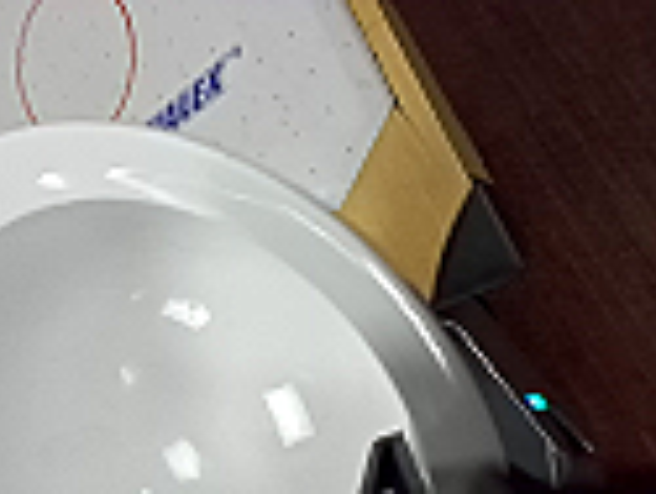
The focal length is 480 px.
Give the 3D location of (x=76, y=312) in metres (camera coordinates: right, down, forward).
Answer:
(-0.085, 0.022, 0.166)

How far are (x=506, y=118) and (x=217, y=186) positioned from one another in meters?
0.90

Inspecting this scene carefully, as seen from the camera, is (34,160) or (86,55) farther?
(86,55)

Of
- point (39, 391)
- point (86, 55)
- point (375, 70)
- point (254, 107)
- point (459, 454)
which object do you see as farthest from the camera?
point (86, 55)

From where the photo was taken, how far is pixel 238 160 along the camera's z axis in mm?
123

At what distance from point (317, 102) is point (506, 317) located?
824 mm

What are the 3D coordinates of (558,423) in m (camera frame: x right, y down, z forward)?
(0.361, 0.276, 0.721)

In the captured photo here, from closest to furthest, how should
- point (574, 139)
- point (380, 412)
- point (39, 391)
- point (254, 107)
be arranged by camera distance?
point (380, 412) → point (39, 391) → point (254, 107) → point (574, 139)

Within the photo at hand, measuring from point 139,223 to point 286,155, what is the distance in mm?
140

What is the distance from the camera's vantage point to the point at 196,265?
161mm

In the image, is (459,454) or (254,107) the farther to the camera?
(254,107)

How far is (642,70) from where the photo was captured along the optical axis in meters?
0.79

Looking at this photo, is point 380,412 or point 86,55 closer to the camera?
point 380,412

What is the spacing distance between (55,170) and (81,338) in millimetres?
63

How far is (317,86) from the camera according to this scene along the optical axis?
0.26 m

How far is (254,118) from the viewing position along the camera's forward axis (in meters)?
0.28

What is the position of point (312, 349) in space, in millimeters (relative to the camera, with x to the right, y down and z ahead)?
(-5, 34, 157)

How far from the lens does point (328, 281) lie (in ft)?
0.40

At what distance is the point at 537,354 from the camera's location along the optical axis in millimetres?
941

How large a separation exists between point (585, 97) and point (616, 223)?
24.1 centimetres

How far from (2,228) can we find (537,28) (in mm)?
928

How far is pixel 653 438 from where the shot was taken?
0.86 m

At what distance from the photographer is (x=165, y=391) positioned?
176mm
